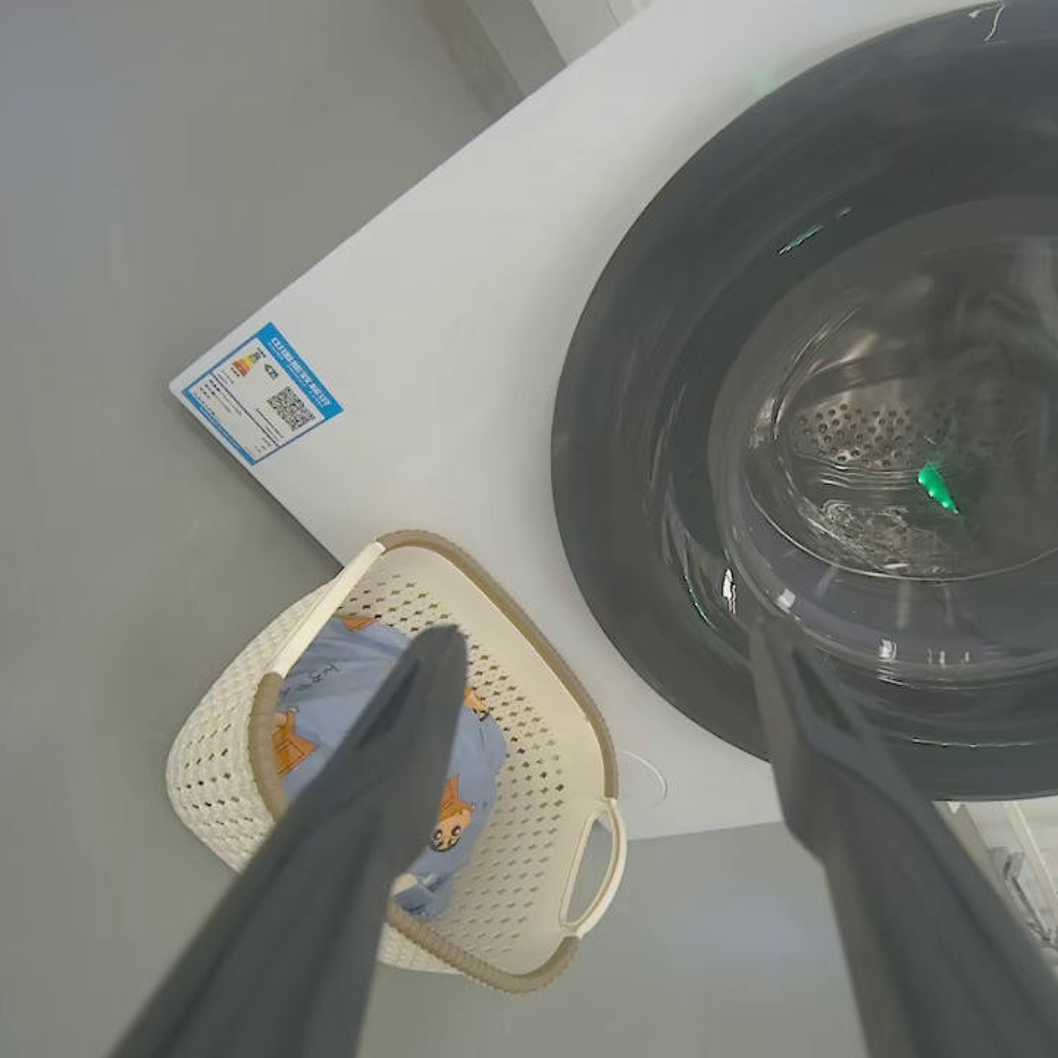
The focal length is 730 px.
To bring the cream perforated basket at (501, 938) to the white washing machine at (972, 332), should the robot move it toward the left or the right side of the image?
Right
Which way, right or left, should the blue label sticker be shifted to be centred horizontally in the image?
Right
With respect to the picture, does the cream perforated basket at (501, 938) head down or up to reach the blue label sticker?
Up
The white washing machine at (972, 332) is the goal: which vertical direction on screen gets the cream perforated basket at (501, 938) there?
Up
Check this for me: is the blue label sticker narrower than 36 mm? Yes or no?
No
